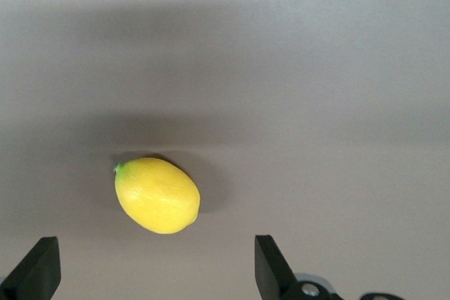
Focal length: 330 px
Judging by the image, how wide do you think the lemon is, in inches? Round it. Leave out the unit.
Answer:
3
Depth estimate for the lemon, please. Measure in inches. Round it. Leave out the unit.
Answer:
11
